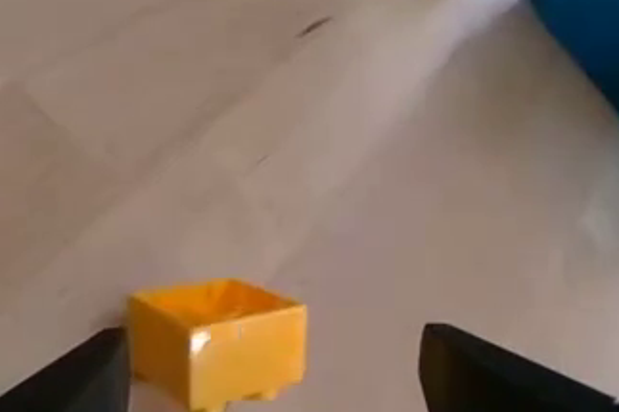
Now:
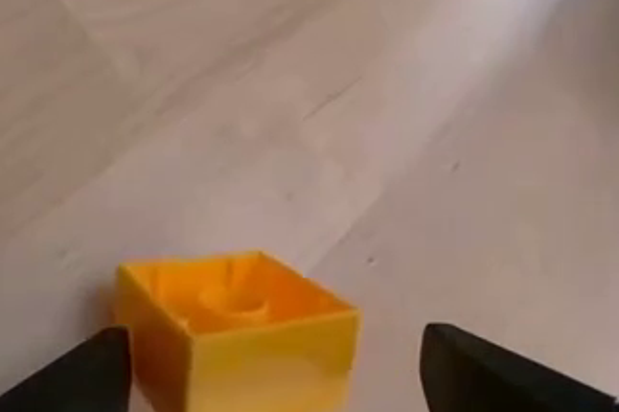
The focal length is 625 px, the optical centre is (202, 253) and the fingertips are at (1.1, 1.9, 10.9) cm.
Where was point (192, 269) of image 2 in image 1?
[183, 292]
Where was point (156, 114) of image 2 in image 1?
[126, 185]
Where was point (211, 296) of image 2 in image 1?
[199, 306]
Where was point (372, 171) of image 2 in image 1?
[301, 212]
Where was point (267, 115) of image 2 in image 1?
[212, 179]
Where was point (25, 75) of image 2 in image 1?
[23, 166]
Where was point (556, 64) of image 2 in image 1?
[443, 116]
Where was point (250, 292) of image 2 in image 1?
[226, 302]
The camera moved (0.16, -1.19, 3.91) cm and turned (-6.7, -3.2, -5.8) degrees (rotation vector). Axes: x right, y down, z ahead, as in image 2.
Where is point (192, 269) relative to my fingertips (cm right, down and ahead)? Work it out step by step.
In image 1: (183, 292)
Lens distortion: small
Without the rotation = (183, 292) rotated by (6.7, 3.2, 5.8) degrees = (218, 219)
Disparity in y = 219 − 269 = -50 px
Pixels from centre = 219 − 253 = -34 px
Depth = (focal length × move down − pixels from centre × move ahead) ÷ disparity = (625 × (-1.19) − (-34) × 3.91) ÷ (-50) = (-743.75 − (-132.94)) ÷ (-50) = -610.81 ÷ (-50) = 12.2 cm
Right of the camera = (x − centre x) × depth ÷ focal length = (192 − 202) × 12.2 ÷ 625 = -0.2 cm
Down from the camera = (y − centre y) × depth ÷ focal length = (269 − 253) × 12.2 ÷ 625 = 0.3 cm
From the fingertips = (right, down, depth) − fingertips = (-0.2, 0.3, 12.2) − (1.1, 1.9, 10.9) = (-1.3, -1.6, 1.3) cm
Between the fingers? no
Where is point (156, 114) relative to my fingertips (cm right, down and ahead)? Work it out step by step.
In image 1: (126, 185)
Lens distortion: small
Without the rotation = (126, 185) rotated by (6.7, 3.2, 5.8) degrees = (171, 105)
Disparity in x = 171 − 156 = 15 px
Pixels from centre = 171 − 202 = -31 px
Depth = (focal length × move right − pixels from centre × move ahead) ÷ disparity = (625 × 0.16 − (-31) × 3.91) ÷ 15 = (100 − (-121.21)) ÷ 15 = 221.21 ÷ 15 = 14.7 cm
Right of the camera = (x − centre x) × depth ÷ focal length = (156 − 202) × 14.7 ÷ 625 = -1.1 cm
Down from the camera = (y − centre y) × depth ÷ focal length = (114 − 253) × 14.7 ÷ 625 = -3.3 cm
From the fingertips = (right, down, depth) − fingertips = (-1.1, -3.3, 14.7) − (1.1, 1.9, 10.9) = (-2.2, -5.2, 3.8) cm
Between the fingers? no
